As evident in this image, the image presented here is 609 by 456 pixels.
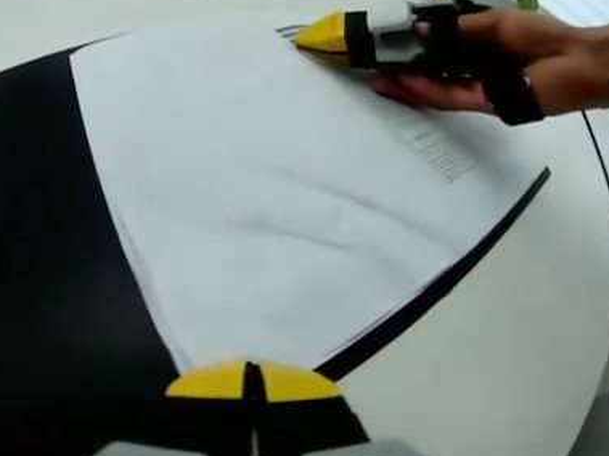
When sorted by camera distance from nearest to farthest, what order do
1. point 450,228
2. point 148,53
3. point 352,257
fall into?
1. point 352,257
2. point 450,228
3. point 148,53

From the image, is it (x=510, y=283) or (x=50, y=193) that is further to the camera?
(x=510, y=283)

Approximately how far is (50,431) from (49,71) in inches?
10.30

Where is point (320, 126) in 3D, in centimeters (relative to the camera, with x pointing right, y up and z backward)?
(1.1, 6.6, -21.3)

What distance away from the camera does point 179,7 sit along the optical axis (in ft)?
1.00

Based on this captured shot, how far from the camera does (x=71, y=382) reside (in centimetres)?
9.9

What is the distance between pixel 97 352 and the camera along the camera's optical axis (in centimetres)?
11.0

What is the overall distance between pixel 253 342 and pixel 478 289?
133 millimetres

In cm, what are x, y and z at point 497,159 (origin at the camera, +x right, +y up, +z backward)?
(16.6, 5.4, -25.0)

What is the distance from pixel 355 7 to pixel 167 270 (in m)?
0.48

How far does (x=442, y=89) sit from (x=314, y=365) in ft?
0.66

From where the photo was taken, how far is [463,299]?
0.567 ft

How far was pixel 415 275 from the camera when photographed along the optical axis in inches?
6.41

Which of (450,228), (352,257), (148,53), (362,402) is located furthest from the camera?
(148,53)

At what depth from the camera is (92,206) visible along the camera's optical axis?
5.68 inches

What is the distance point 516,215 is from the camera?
231mm

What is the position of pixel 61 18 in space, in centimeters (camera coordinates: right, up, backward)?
(-26.5, 23.8, -25.4)

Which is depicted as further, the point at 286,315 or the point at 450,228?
the point at 450,228

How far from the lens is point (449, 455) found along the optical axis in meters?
0.12

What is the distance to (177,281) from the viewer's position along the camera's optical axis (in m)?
0.13

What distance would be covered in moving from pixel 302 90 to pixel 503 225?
179 mm

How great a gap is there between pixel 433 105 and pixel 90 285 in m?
0.25

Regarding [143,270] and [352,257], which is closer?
[143,270]
